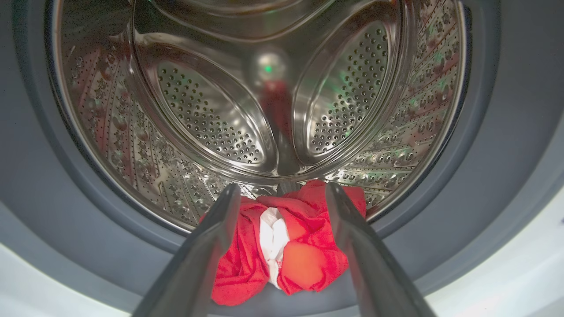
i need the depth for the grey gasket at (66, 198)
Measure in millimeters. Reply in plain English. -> The grey gasket at (66, 198) sits about 167 mm away.
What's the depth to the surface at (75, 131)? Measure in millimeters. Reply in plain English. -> Looks like 194 mm.
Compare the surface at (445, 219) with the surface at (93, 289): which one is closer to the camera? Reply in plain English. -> Should be the surface at (445, 219).
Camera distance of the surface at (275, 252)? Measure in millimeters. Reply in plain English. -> Looks like 200 mm.
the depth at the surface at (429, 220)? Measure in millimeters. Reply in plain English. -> The depth is 150 mm.
